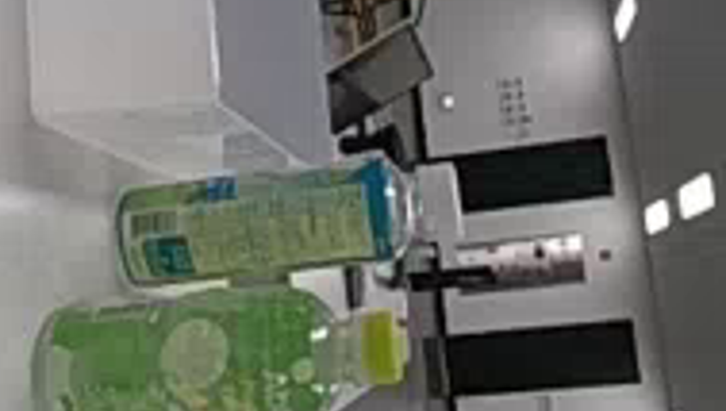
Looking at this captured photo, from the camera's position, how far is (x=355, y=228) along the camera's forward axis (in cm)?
42.7

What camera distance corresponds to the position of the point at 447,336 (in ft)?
25.08

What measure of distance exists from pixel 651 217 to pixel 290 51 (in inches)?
279.12

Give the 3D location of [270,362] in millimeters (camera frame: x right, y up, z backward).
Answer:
(-39, -66, -351)

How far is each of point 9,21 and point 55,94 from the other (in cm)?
4.0

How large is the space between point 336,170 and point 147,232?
110 mm

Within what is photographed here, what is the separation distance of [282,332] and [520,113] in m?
6.87

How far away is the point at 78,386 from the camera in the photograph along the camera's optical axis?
0.37 metres

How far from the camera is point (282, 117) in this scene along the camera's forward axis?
0.61m

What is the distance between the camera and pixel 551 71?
7.02 meters

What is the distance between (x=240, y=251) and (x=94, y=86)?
11.7 cm

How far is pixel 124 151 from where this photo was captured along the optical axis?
0.47 metres

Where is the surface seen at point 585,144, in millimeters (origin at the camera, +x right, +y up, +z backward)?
(1870, 526, -7124)

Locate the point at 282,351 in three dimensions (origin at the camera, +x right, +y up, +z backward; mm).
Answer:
(-34, -61, -352)

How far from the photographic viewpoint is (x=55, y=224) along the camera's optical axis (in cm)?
41.0

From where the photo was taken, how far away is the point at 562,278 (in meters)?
7.42

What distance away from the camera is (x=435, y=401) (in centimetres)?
775.2
